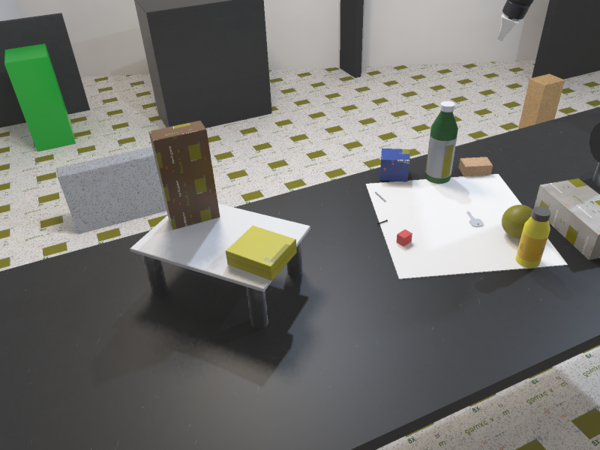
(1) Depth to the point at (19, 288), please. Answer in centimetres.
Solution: 99.0
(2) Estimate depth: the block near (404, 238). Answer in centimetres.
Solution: 103.3
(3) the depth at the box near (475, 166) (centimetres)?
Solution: 123.6
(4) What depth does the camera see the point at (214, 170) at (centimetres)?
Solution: 282.4
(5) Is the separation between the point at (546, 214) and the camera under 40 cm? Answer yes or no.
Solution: No
